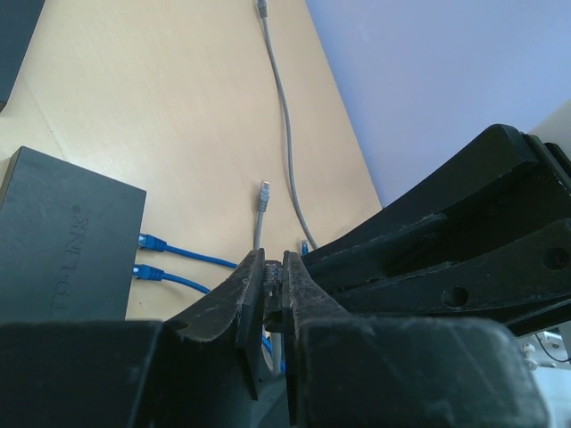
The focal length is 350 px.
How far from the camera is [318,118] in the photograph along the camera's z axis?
0.65 meters

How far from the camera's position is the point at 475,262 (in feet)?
0.41

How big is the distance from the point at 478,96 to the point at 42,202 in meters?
0.69

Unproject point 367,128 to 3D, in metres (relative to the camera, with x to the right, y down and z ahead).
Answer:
(0.174, -0.198, 0.765)

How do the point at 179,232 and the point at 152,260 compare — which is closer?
the point at 152,260

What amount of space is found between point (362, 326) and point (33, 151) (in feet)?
0.97

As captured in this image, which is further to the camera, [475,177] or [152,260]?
[152,260]

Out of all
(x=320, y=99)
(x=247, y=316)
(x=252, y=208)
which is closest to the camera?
(x=247, y=316)

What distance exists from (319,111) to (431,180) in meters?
0.55

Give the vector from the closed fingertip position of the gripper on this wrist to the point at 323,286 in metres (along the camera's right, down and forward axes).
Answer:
(0.023, 0.016, 0.018)

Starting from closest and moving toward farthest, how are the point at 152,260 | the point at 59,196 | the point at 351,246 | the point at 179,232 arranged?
the point at 351,246, the point at 59,196, the point at 152,260, the point at 179,232

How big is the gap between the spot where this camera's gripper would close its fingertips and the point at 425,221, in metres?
0.06

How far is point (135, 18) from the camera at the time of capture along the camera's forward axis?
0.38 meters

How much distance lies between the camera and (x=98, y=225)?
0.906 ft

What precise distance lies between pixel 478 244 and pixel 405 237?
0.03m

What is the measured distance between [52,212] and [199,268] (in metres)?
0.16

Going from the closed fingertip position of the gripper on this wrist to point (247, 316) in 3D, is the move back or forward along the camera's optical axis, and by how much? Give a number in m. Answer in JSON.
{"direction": "back", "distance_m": 0.069}

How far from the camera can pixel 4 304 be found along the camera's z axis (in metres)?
0.22

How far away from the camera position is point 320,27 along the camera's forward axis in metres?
0.74

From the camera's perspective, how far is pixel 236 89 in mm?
486

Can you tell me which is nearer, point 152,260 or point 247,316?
point 247,316

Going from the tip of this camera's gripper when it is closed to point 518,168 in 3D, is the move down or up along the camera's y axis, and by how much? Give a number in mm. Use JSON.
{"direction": "up", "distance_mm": 34}

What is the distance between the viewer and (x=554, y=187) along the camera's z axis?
12.0 cm

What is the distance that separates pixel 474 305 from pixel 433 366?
0.11 metres

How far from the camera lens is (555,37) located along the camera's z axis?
56.1 centimetres

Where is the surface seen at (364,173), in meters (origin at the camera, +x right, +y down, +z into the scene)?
(0.168, -0.101, 0.769)

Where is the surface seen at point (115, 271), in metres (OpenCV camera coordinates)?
(-0.138, 0.042, 0.279)
